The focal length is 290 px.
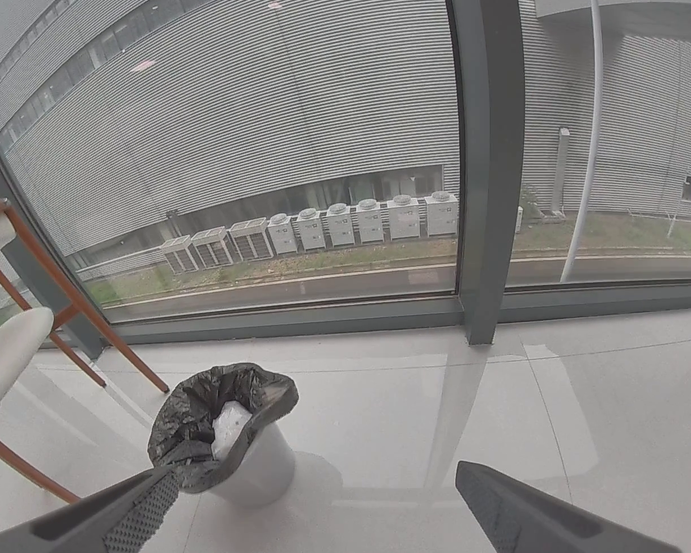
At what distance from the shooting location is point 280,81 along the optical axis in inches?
22.95

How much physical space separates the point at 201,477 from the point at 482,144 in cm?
73.7

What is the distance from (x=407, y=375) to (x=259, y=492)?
446mm

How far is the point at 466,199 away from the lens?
0.681m

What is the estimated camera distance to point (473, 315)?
0.713 metres

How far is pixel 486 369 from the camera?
27.02 inches

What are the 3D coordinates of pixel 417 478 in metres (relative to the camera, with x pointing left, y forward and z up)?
(-0.154, 0.498, -0.396)

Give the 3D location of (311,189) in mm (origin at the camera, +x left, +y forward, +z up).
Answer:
(82, 736, 220)

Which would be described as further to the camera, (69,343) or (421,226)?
(69,343)

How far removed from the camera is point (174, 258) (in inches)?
34.71

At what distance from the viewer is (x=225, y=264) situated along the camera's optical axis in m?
0.887

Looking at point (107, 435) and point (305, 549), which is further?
point (107, 435)

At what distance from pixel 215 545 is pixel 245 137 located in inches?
36.18

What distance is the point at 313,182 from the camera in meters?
0.725

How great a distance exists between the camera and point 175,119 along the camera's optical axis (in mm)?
622

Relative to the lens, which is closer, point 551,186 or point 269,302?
point 551,186

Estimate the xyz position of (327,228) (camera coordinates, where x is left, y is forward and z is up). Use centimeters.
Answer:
(4.8, 80.1, 13.0)

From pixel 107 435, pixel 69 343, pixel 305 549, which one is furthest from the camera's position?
pixel 69 343

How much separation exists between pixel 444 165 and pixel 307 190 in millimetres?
335

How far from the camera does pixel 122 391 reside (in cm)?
80.2

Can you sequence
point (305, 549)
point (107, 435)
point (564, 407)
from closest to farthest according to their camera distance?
point (305, 549) < point (564, 407) < point (107, 435)

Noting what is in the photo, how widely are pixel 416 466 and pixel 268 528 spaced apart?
334mm

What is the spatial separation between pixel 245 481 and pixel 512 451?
0.535m
